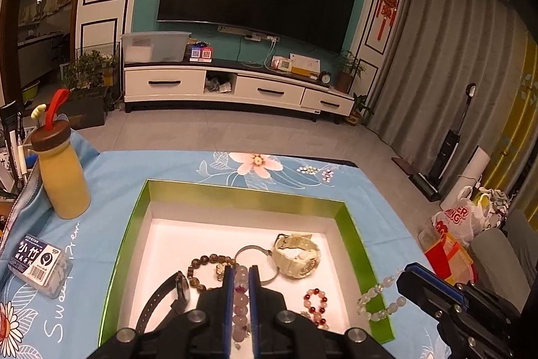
### If the image were rotated 180 degrees, which side of the yellow bottle at (62, 174) would the black watch strap at (178, 306) be on, left or right?
left

### Suppose a light puff of air blows the black watch strap at (178, 306) slightly toward the camera's left. Do the black watch strap at (178, 306) and the cream watch at (298, 267) end up closer together or further apart?
further apart

### If the items were numbered upward starting from the bottom of the picture, which of the yellow bottle at (62, 174) or the black watch strap at (178, 306) gets the larger number?
the yellow bottle

### If the image were rotated by two quarter turns, would the yellow bottle at (62, 174) sit on the right or left?
right

